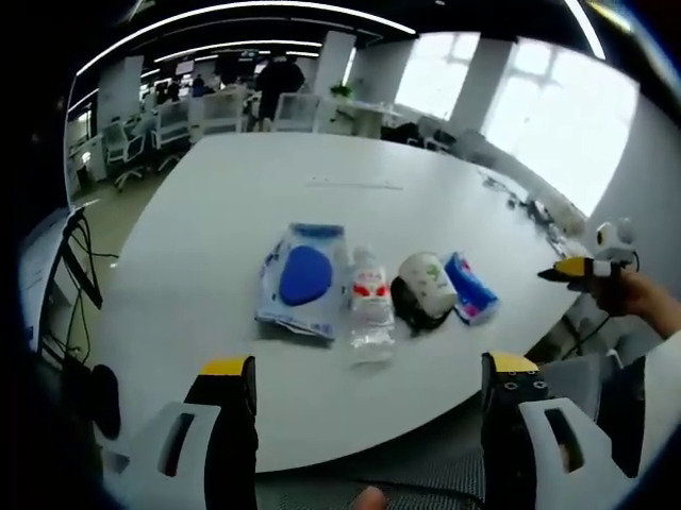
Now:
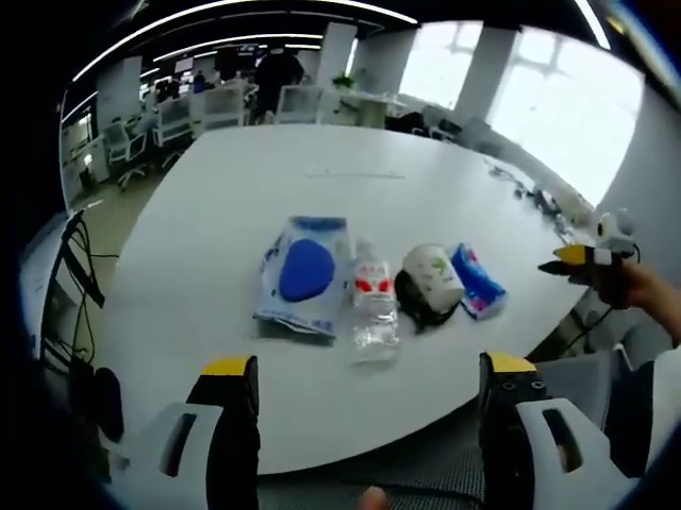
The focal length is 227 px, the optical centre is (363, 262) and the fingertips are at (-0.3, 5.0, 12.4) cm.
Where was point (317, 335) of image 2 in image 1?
[316, 336]
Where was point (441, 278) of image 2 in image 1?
[435, 284]
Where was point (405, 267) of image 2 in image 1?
[401, 274]
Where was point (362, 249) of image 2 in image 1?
[359, 256]
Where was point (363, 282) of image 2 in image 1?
[361, 287]
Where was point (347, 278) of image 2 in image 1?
[345, 284]
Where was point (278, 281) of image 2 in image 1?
[278, 285]
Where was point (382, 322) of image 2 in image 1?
[379, 324]
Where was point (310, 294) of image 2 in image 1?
[309, 298]
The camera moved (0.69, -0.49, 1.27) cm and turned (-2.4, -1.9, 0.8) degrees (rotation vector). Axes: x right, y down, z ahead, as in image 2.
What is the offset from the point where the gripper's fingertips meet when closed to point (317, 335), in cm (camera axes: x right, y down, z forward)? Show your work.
Same point in image 1: (316, 336)
Lens distortion: small
Without the rotation = (316, 336) rotated by (2.4, 1.9, -0.8) degrees = (325, 326)
Disparity in y = 326 - 335 = -9 px, too small to triangulate
Depth: about 26.5 cm
Right of the camera: about -5.6 cm
Down from the camera: about 9.0 cm
Offset = (right, down, depth) - fingertips = (-5.6, 9.0, 26.5) - (-0.3, 5.0, 12.4) = (-5.3, 4.0, 14.1) cm
Between the fingers? no
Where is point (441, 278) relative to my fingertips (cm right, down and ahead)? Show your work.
Same point in image 1: (435, 284)
Lens distortion: small
Without the rotation = (435, 284) rotated by (2.4, 1.9, -0.8) degrees = (443, 274)
Disparity in y = 274 - 278 = -4 px, too small to triangulate
Depth: about 28.0 cm
Right of the camera: about 10.1 cm
Down from the camera: about 2.2 cm
Offset = (right, down, depth) - fingertips = (10.1, 2.2, 28.0) - (-0.3, 5.0, 12.4) = (10.4, -2.8, 15.6) cm
Between the fingers? no
